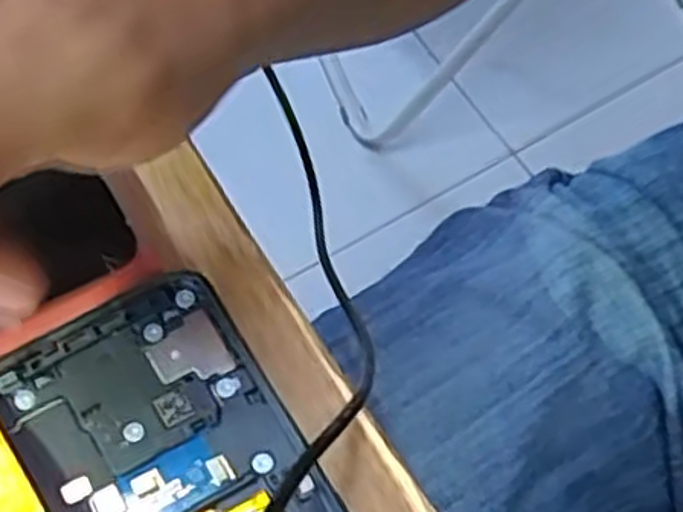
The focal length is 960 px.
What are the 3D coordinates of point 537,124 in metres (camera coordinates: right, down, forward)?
(0.224, -0.150, 1.153)

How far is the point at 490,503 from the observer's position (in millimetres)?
349

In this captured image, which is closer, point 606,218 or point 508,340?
point 508,340

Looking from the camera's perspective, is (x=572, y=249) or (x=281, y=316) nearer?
(x=281, y=316)

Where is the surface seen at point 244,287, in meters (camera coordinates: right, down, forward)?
(-0.025, 0.008, 0.242)

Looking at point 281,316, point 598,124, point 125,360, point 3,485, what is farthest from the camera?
point 598,124

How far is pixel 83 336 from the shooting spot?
0.216 metres

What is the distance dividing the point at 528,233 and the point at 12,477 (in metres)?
0.254

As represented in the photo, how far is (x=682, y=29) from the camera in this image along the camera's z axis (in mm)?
1227

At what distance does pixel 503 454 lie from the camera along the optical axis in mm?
352

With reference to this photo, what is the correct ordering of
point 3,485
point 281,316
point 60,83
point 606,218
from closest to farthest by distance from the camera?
point 60,83
point 3,485
point 281,316
point 606,218

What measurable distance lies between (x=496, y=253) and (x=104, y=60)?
10.57 inches

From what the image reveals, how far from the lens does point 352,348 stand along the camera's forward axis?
37.5 centimetres

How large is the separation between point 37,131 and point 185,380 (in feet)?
0.298

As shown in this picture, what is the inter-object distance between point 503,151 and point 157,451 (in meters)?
0.966

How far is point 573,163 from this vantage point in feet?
3.812

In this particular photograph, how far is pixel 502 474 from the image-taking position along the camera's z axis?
350 mm

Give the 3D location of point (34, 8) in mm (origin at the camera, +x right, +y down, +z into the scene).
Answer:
(-46, -37, 144)

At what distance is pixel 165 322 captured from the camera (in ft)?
0.725

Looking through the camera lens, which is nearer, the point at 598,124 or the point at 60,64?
the point at 60,64

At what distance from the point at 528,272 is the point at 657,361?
0.058m

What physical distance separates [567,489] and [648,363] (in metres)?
0.057

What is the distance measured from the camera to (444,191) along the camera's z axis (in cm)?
111.4
